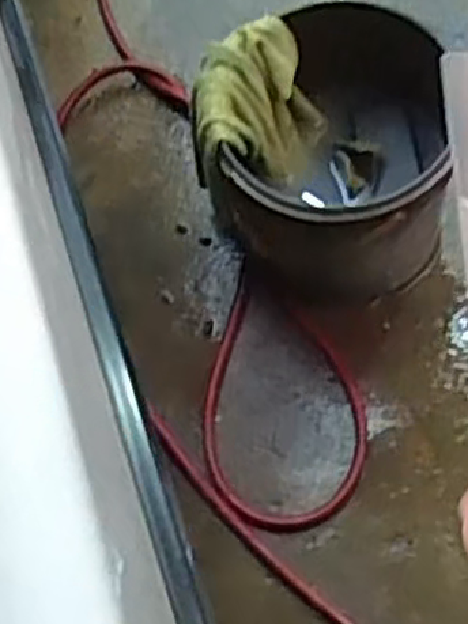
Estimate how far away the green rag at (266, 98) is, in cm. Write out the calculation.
Endpoints: (273, 15), (273, 179)
Actual span ≈ 15.3 cm
Span in pixels = 179 - 15 = 164 px
Focal length ≈ 990 px
Distance = focal length × actual span / span in pixels = 990 × 15.3 / 164 = 92.4 cm
